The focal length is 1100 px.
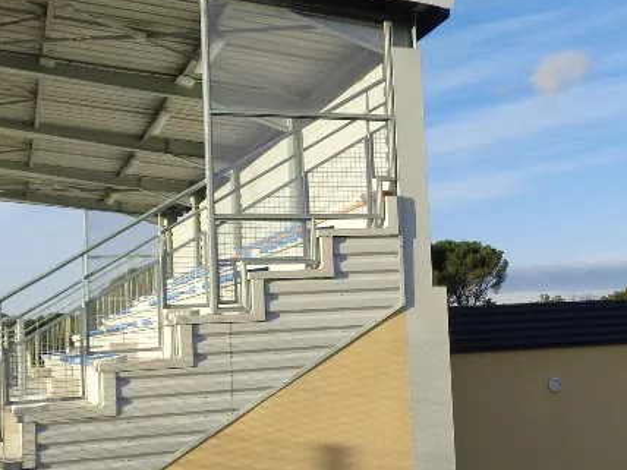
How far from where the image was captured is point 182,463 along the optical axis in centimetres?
732

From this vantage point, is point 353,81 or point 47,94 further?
point 47,94

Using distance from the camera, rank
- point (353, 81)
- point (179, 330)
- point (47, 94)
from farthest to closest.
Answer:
point (47, 94) > point (353, 81) > point (179, 330)

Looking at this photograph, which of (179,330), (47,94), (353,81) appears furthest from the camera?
(47,94)

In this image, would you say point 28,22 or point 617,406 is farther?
point 617,406

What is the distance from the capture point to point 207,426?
7.38 m

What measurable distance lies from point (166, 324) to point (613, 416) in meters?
7.35

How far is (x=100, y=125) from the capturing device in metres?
13.0

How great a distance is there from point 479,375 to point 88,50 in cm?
589

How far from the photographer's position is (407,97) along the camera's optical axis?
316 inches

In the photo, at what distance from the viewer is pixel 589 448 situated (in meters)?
13.2

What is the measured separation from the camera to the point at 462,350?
12.9m

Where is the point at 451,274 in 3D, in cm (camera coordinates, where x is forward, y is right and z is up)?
(4428, 561, -161)

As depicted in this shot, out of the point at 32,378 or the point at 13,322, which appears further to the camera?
the point at 32,378

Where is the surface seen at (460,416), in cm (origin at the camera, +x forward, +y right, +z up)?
(1280, 173, -214)

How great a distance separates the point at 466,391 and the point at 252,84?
4.87 m

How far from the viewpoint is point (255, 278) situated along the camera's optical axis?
754cm

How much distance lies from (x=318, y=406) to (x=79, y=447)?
1.55 metres

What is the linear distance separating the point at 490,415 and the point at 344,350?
18.7ft

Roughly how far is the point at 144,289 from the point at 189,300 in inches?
257

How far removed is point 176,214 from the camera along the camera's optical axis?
1677 centimetres

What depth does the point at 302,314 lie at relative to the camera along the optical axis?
7.64 metres

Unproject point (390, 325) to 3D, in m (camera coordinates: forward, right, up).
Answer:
(7.80, 0.55, -0.65)
